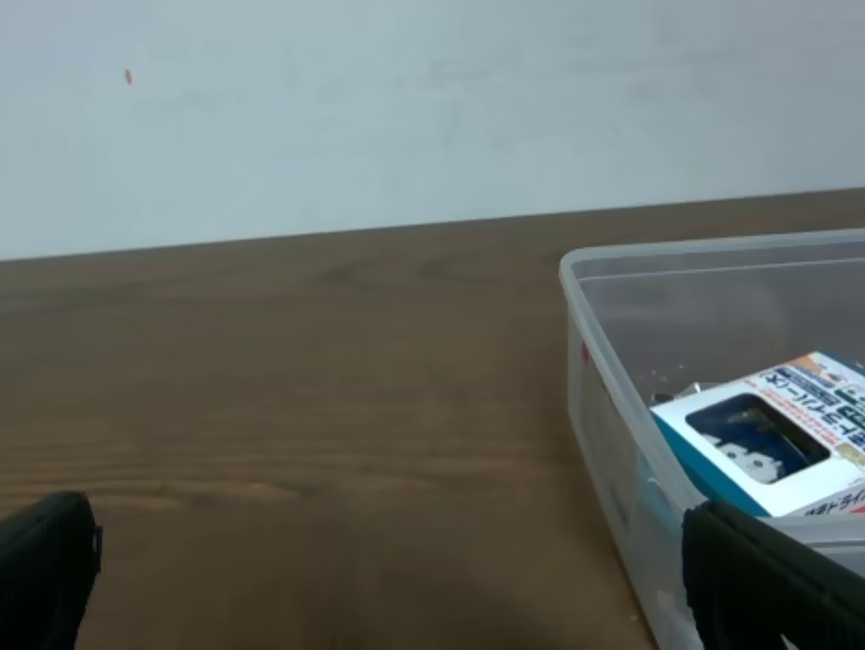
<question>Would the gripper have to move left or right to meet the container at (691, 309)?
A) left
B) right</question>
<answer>B</answer>
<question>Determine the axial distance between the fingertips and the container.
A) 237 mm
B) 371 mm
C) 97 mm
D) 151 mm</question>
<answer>A</answer>
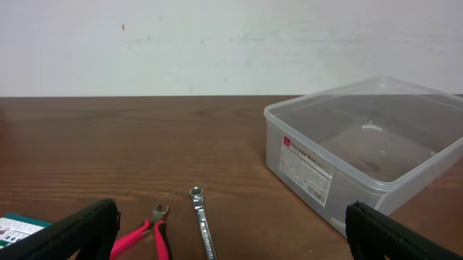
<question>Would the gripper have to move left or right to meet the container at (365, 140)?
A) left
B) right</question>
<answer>B</answer>
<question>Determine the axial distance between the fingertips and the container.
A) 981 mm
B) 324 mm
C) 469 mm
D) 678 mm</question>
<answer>B</answer>
